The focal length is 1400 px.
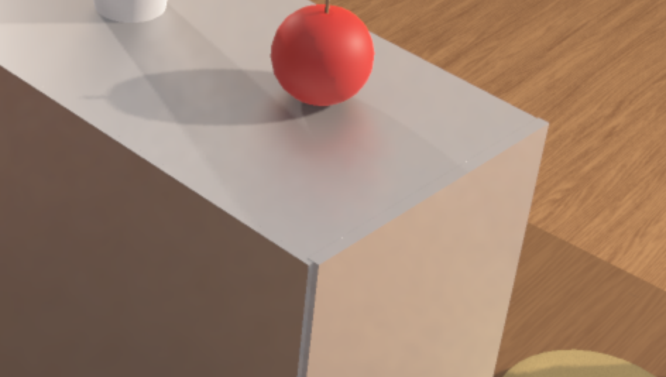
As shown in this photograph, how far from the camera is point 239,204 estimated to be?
2.445 ft

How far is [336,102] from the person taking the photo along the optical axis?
2.682ft

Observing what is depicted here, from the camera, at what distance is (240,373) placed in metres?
0.790

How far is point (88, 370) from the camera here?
2.994 feet

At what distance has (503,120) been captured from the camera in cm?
83.6

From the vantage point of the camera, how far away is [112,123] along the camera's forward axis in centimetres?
79.7
